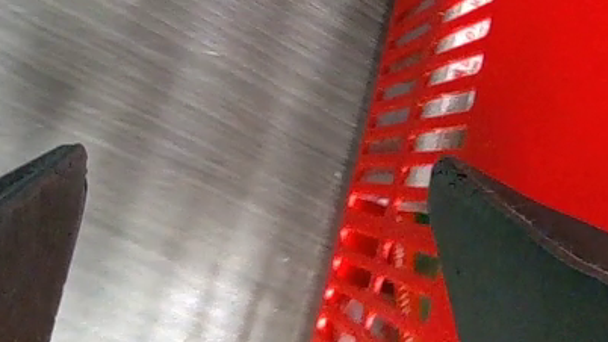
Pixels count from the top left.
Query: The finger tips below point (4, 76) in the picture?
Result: yes
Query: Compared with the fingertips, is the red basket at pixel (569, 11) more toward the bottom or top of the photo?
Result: top
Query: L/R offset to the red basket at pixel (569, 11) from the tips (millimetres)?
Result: right 96
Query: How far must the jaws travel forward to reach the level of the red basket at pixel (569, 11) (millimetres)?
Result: 53
